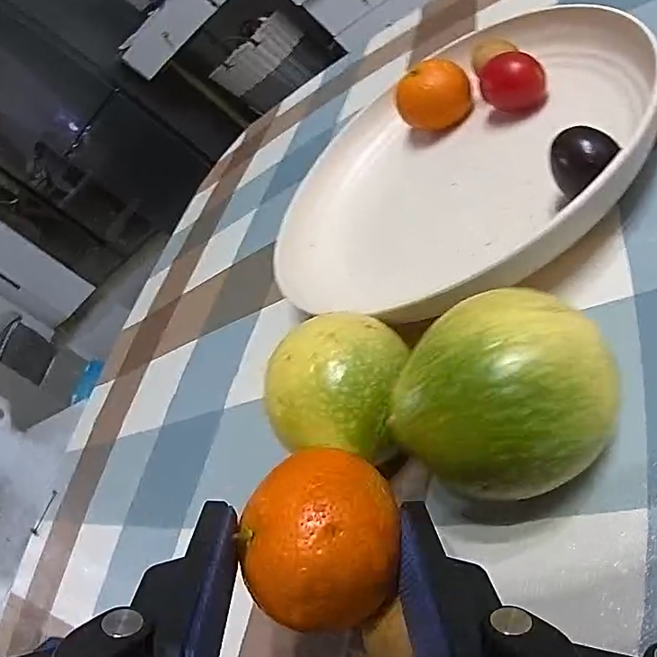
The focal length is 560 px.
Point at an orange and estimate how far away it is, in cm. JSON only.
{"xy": [319, 538], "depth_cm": 10.6}
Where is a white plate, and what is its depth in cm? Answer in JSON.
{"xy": [399, 224], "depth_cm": 24.5}
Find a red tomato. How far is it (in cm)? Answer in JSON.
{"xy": [514, 78], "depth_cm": 20.6}
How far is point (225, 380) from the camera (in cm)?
29.3
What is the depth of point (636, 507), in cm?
11.1
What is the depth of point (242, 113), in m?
1.97
